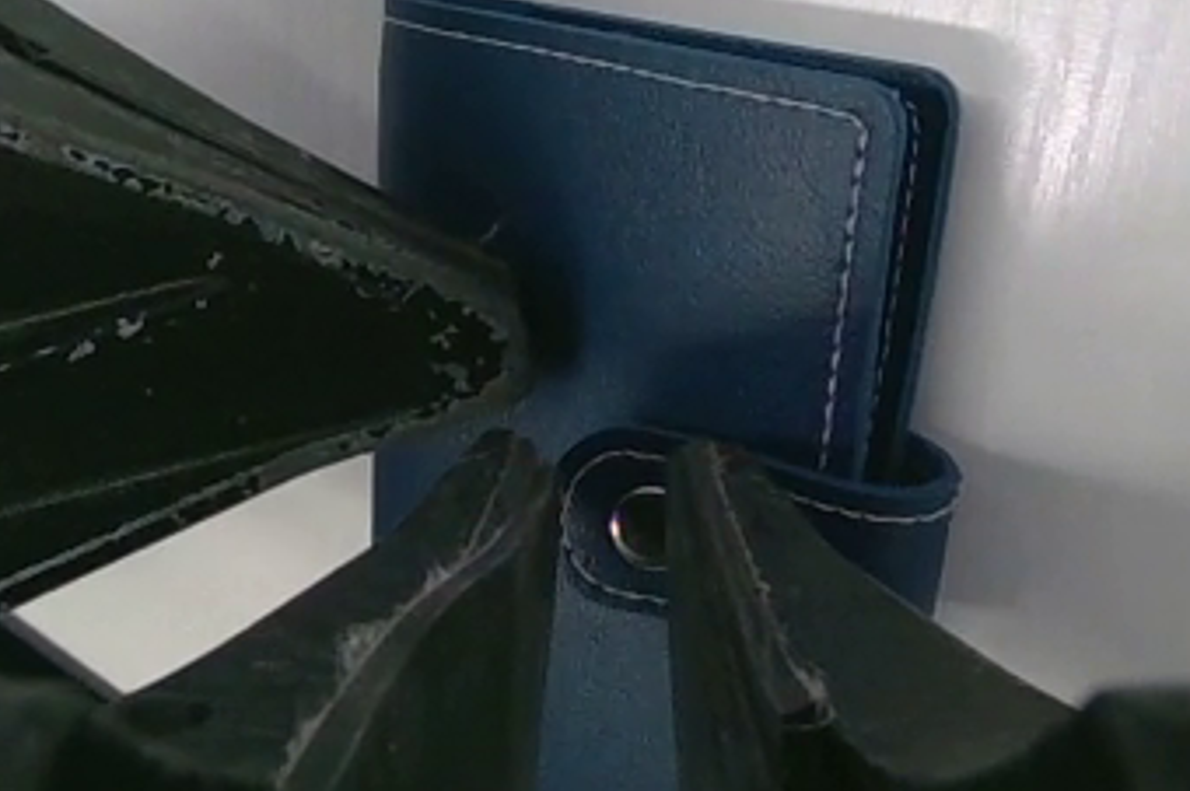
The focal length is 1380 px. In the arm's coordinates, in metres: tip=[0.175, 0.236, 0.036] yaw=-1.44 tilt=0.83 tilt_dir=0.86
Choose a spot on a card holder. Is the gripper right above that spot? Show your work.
Card holder: pixel (715, 208)
Spot straight below the gripper: (750, 382)
Gap right in the picture ≈ 0.004 m
Gap up in the picture ≈ 0.026 m
Picture right, in the arm's axes = (cos(yaw), sin(yaw)) = (cos(-1.44), sin(-1.44)) = (0.130, -0.991)
Picture up, in the arm's axes = (-sin(yaw), cos(yaw)) = (0.991, 0.130)
Move = gap right * picture right + gap up * picture up = 0.004 * (0.130, -0.991) + 0.026 * (0.991, 0.130) = (0.026, -0.001) m
New position = tip + move = (0.175, 0.236) + (0.026, -0.001) = (0.201, 0.235) m
Distance to move = sqrt(0.026^2 + (-0.001)^2) = 0.026 m
Lined up (within 0.02 m)? 0.026 >= 0.02, so no
